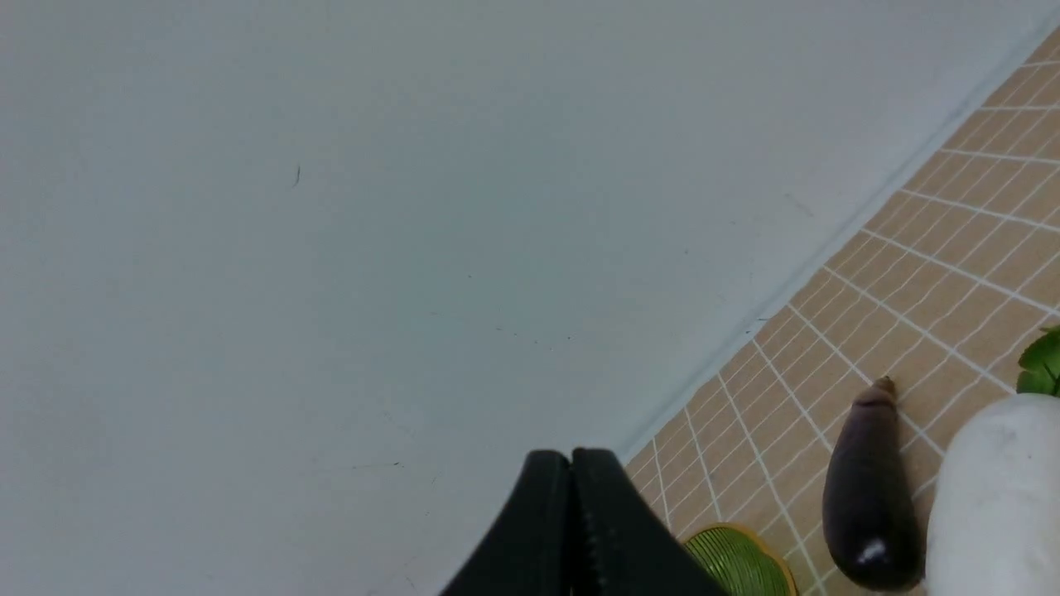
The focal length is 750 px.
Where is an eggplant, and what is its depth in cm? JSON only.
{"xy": [870, 496], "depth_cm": 36.8}
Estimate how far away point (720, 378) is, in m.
0.727
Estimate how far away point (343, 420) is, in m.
0.686
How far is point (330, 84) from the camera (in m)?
0.583
